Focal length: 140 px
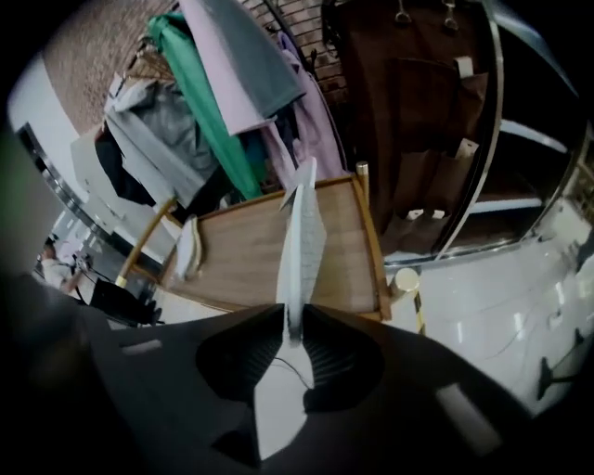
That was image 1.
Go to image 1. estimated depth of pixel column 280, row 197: 35.2 cm.
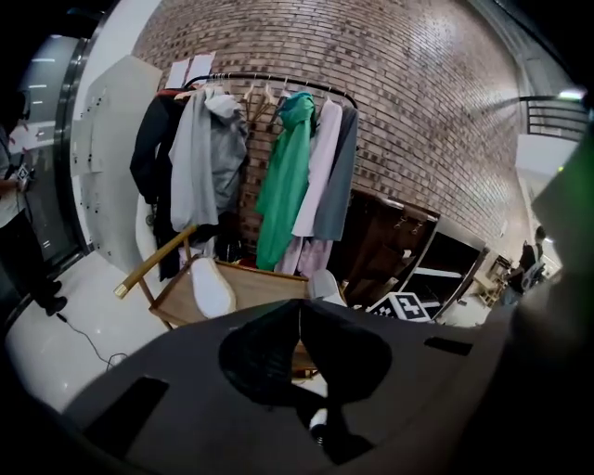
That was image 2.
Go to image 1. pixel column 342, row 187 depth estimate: 28.5 cm.
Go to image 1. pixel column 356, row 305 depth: 16.2 cm.
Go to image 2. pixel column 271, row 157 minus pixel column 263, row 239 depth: 10.3 cm.
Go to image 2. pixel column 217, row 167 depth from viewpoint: 64.3 cm.
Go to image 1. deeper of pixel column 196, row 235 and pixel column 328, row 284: Pixel column 196, row 235.
